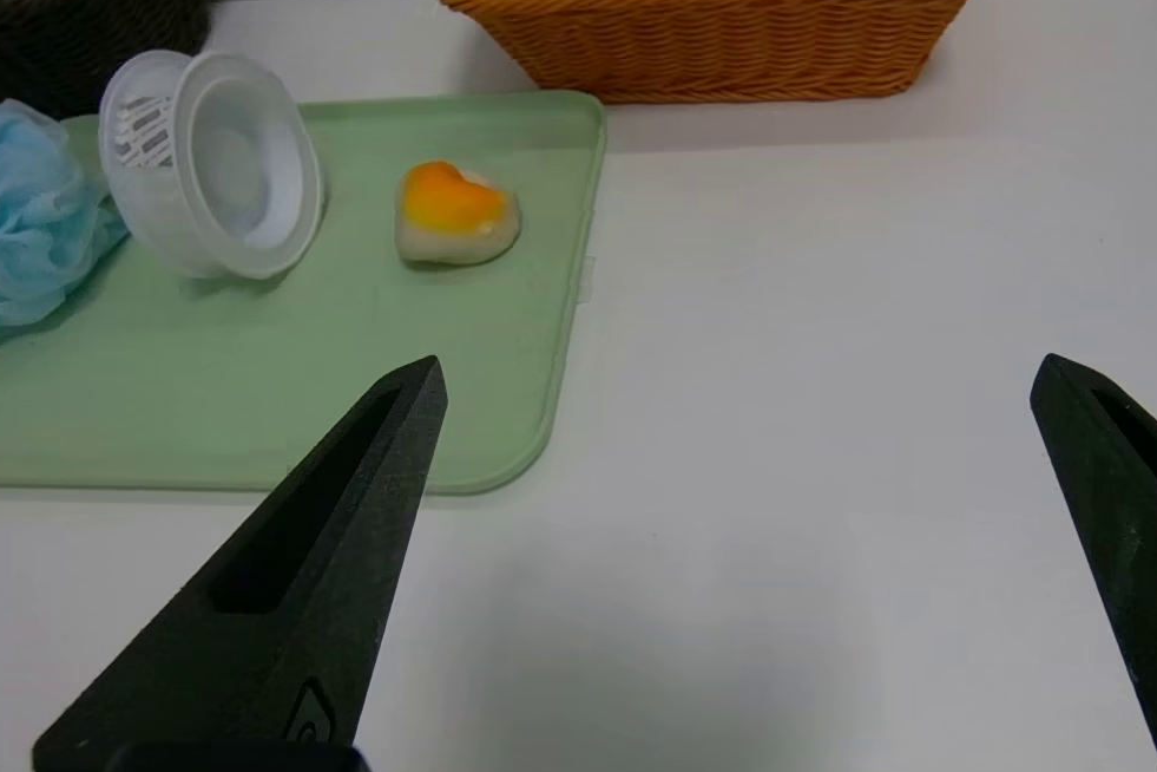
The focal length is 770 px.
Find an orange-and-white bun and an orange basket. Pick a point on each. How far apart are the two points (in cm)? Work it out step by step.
Orange-and-white bun: pixel (457, 211), depth ≈ 36.1 cm
Orange basket: pixel (619, 40), depth ≈ 40.8 cm
Offset across the image ≈ 12.8 cm
Depth offset = 40.8 - 36.1 = 4.7 cm
Distance = √(offset across the image² + depth offset²) = √(12.8² + 4.7²) = 13.6 cm
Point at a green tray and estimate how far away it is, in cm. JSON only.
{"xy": [184, 380], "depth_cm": 36.7}
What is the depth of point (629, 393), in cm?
33.7
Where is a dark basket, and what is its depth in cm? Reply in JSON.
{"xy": [11, 40], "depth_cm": 43.6}
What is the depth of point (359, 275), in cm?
39.5
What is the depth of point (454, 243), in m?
0.37
